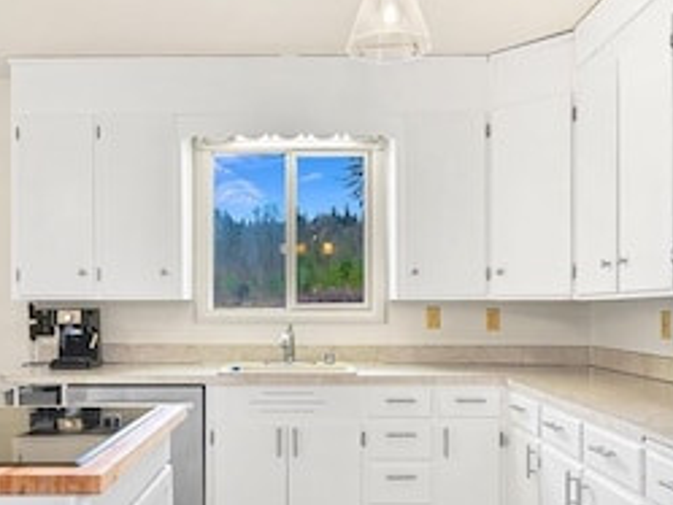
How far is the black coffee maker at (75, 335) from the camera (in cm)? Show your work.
Opposite edges: (75, 308), (75, 369)
Physical size: about 31.1 cm
Size in the image = 369 - 308 = 61 px
Focal length: about 780 px
Depth = focal length * physical size / size in the image = 780 * 31.1 / 61 = 397.7 cm
